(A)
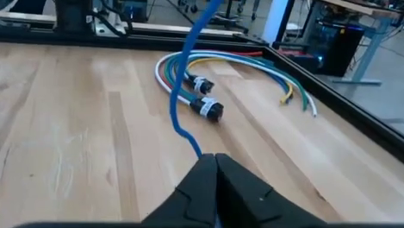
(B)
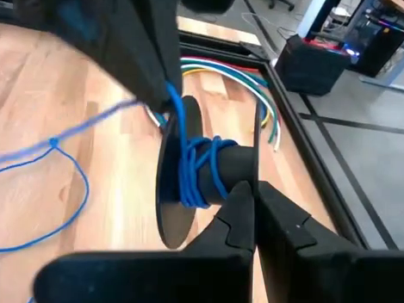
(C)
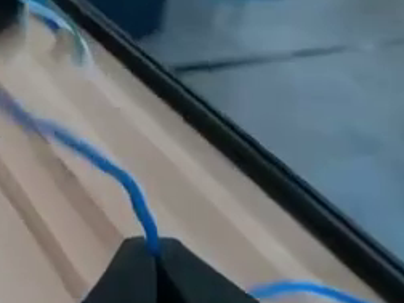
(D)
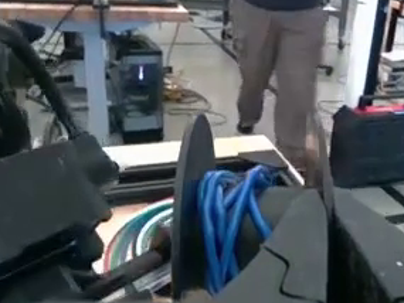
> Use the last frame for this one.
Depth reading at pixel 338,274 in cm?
8.5
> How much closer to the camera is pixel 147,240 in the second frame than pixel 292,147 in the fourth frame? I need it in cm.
216.2
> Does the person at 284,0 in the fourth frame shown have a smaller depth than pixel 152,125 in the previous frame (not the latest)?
No
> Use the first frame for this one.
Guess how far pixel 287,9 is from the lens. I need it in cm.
222.6
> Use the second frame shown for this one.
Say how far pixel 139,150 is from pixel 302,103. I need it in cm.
193.3
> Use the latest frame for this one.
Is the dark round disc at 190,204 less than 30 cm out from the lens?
Yes
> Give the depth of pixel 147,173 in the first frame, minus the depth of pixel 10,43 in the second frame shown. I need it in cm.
-18.9
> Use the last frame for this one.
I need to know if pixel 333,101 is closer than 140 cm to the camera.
No
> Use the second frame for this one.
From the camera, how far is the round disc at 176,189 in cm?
13.1
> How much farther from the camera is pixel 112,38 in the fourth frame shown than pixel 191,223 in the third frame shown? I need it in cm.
216.7
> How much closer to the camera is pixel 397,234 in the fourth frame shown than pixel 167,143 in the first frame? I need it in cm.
20.2
